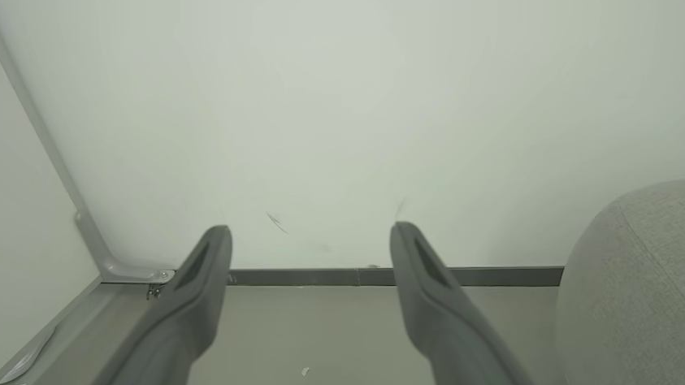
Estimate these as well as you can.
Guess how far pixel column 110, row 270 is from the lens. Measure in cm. Approx. 89.3cm
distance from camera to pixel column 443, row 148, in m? Approx. 0.684m
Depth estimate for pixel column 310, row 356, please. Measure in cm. Approx. 70.4cm
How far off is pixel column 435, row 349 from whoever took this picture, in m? Approx. 0.081m
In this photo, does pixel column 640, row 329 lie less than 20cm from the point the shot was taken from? No
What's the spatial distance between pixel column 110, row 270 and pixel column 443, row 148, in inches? Approx. 31.1in
